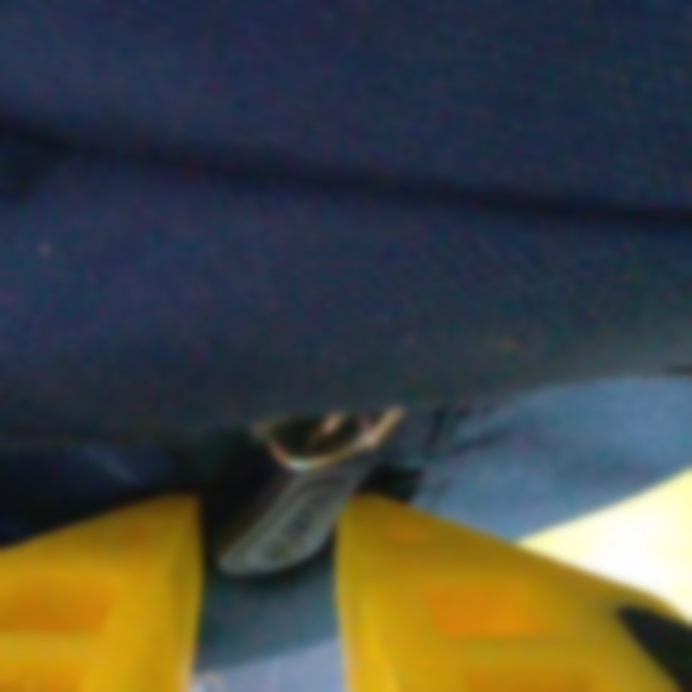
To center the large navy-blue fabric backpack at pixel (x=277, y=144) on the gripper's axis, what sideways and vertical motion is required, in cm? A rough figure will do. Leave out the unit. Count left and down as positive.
[0, -5]

